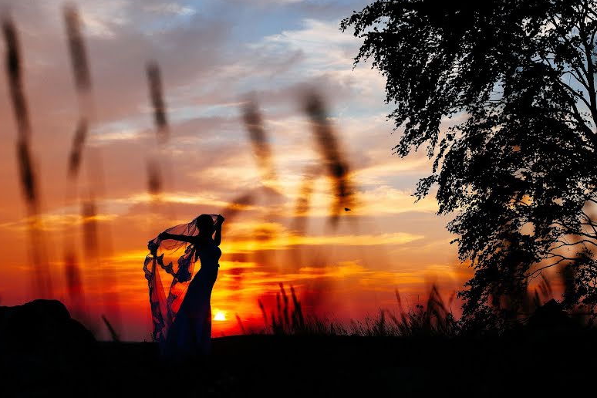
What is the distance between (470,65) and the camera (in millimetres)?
15561

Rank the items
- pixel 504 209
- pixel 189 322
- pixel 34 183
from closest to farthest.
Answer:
pixel 34 183
pixel 189 322
pixel 504 209

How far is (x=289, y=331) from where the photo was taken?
10.8 metres

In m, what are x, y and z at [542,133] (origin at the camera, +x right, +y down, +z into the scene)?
(5.81, -1.55, 15.09)

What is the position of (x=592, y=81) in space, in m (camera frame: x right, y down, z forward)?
(7.45, -2.98, 16.05)

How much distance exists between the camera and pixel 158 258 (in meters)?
12.2

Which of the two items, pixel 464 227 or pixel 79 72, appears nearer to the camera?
pixel 79 72

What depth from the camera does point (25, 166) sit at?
853 centimetres

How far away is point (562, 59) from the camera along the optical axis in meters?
15.3

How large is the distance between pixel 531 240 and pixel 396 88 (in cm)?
505

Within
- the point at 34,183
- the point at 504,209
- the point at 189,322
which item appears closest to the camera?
the point at 34,183

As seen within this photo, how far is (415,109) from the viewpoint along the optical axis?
636 inches

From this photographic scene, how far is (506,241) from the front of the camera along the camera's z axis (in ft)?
49.6

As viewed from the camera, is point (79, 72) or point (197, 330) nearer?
point (79, 72)

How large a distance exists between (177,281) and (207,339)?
1239mm

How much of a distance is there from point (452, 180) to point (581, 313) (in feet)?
13.8

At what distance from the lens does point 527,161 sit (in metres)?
15.2

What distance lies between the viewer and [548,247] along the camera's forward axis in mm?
14925

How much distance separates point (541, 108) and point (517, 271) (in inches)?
155

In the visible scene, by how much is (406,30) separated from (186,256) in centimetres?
825

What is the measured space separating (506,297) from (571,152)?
3.76 meters

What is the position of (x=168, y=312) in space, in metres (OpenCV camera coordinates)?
(-2.45, 2.15, 12.07)

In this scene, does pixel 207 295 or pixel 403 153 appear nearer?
pixel 207 295
